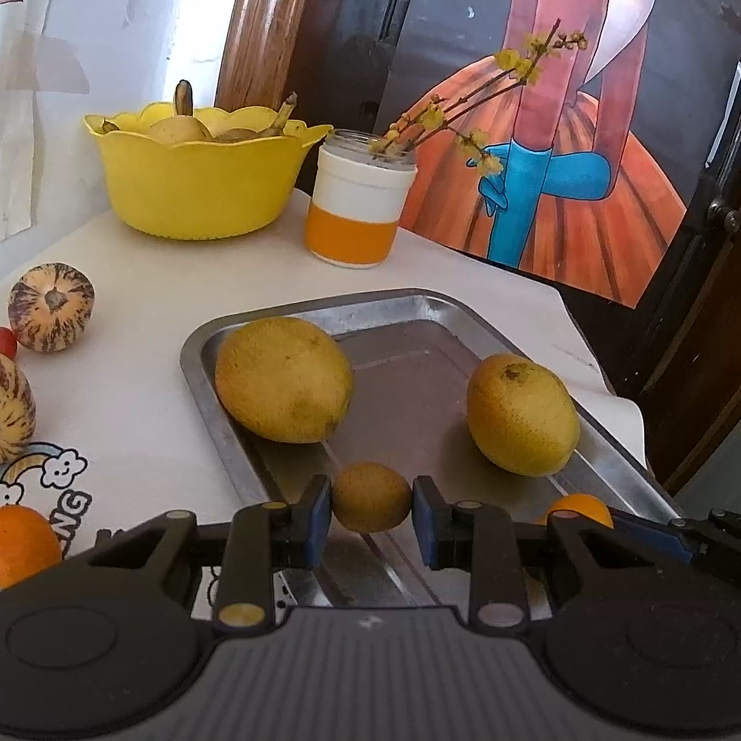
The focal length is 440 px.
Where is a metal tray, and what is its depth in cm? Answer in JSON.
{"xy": [415, 347], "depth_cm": 28.9}
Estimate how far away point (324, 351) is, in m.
0.184
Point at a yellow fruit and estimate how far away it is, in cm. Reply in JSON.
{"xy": [521, 412], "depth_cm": 19.0}
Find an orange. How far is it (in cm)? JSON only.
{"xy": [15, 543], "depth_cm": 10.3}
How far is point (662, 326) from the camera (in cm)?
79.7
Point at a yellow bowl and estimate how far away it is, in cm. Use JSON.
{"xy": [187, 189], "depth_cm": 27.9}
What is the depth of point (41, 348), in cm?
18.8
